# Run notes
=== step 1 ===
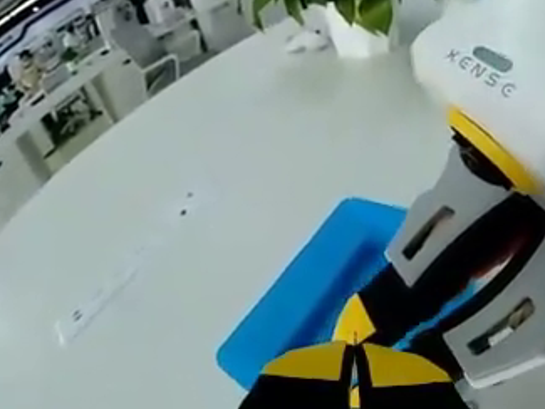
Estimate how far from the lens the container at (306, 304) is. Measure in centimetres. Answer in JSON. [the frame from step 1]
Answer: {"answer_cm": 27.8}
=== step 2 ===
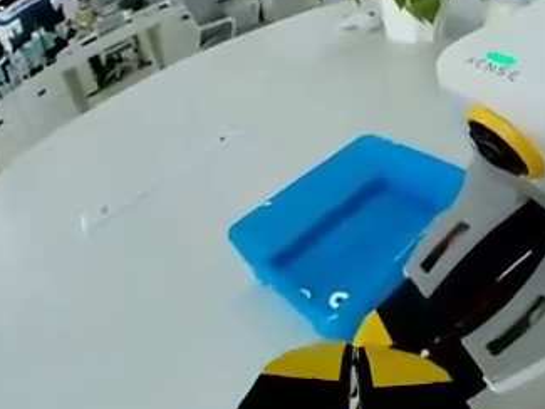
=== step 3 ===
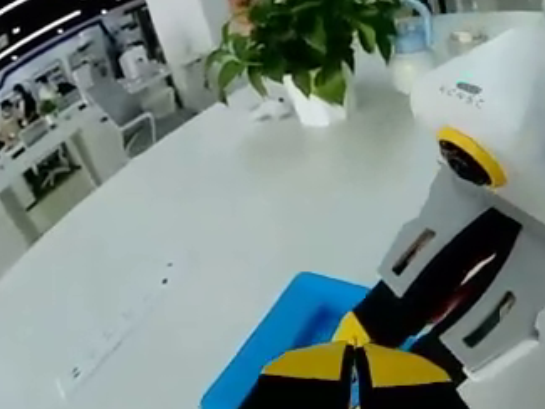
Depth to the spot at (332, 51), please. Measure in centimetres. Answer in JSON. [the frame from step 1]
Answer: {"answer_cm": 71.9}
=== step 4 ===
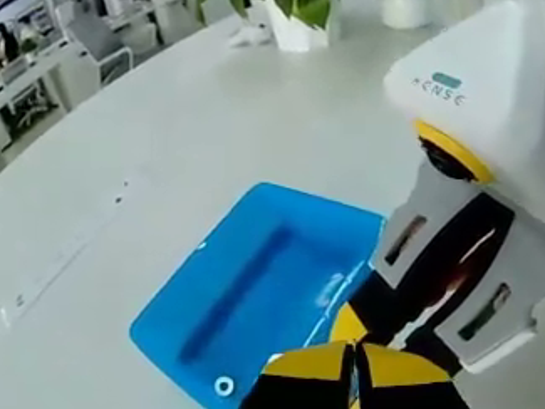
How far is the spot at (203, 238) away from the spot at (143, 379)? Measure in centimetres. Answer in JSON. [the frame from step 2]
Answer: {"answer_cm": 16.3}
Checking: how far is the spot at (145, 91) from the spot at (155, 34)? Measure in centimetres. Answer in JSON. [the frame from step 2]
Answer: {"answer_cm": 201.3}
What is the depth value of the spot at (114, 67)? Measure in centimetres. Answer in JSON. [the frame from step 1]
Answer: {"answer_cm": 224.9}
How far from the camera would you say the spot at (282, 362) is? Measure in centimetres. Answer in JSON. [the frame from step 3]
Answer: {"answer_cm": 9.4}
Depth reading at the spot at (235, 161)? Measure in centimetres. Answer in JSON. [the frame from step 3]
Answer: {"answer_cm": 73.9}
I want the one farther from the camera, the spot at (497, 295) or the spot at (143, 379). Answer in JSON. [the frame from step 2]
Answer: {"answer": "spot at (143, 379)"}
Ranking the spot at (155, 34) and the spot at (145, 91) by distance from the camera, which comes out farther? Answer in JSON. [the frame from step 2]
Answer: {"answer": "spot at (155, 34)"}
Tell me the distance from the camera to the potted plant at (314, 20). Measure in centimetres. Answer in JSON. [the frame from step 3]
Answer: {"answer_cm": 53.4}
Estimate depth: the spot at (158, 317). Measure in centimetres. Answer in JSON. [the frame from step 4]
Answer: {"answer_cm": 25.1}
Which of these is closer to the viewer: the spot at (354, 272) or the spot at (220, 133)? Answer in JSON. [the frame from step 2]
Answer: {"answer": "spot at (354, 272)"}
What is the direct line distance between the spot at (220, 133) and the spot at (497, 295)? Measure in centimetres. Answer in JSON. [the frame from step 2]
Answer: {"answer_cm": 48.3}
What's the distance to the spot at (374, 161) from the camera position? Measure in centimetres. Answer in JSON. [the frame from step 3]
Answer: {"answer_cm": 55.6}
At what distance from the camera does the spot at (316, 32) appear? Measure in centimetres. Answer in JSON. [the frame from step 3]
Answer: {"answer_cm": 52.4}
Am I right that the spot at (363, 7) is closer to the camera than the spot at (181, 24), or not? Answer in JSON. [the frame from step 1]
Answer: {"answer": true}
